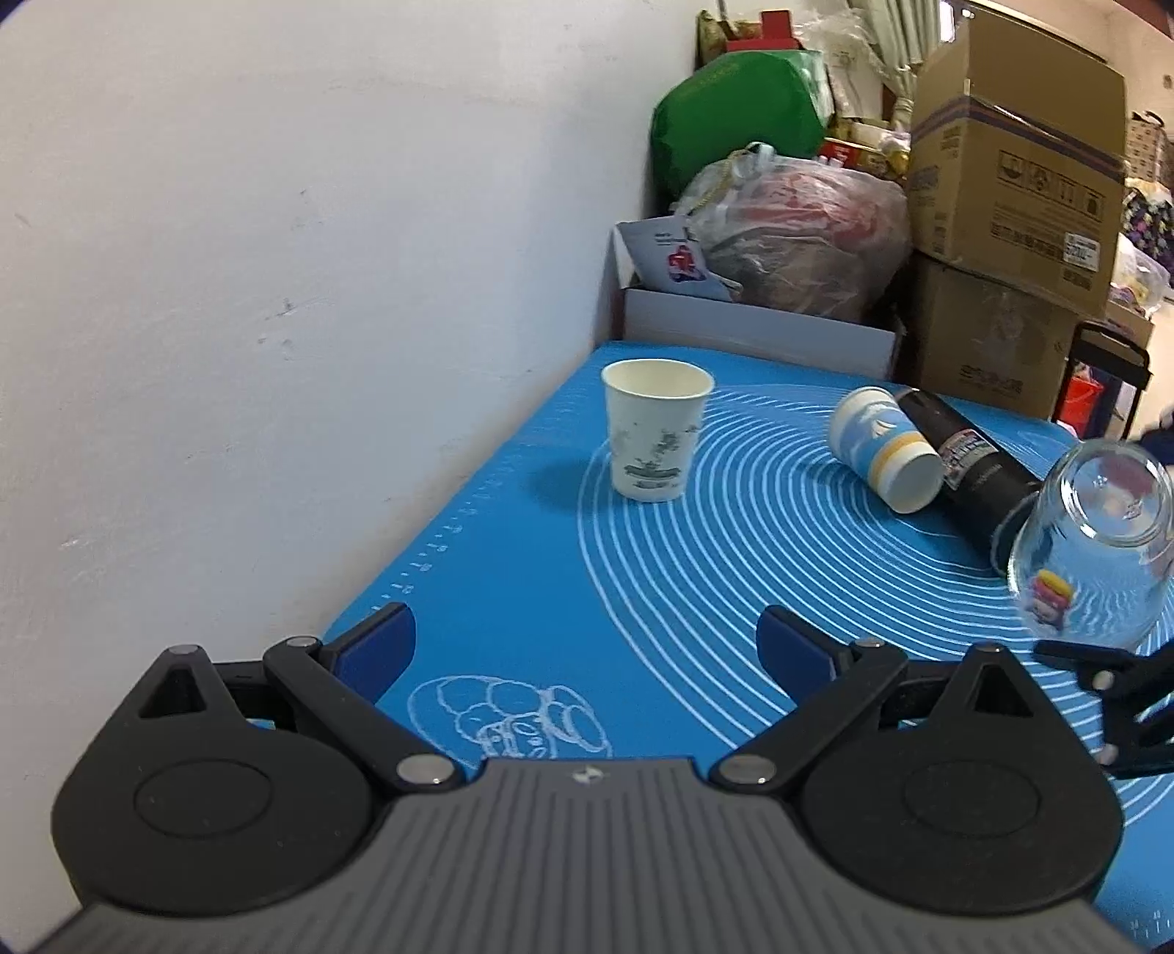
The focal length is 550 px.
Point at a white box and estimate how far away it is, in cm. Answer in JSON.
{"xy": [654, 316], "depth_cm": 71.8}
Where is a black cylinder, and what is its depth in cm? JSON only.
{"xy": [988, 492], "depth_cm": 29.2}
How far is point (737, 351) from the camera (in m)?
0.69
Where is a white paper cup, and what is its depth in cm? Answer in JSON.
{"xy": [658, 412], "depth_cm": 32.2}
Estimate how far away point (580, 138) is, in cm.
50.0
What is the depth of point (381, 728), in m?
0.07
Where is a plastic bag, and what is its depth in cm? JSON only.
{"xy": [808, 236], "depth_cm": 65.6}
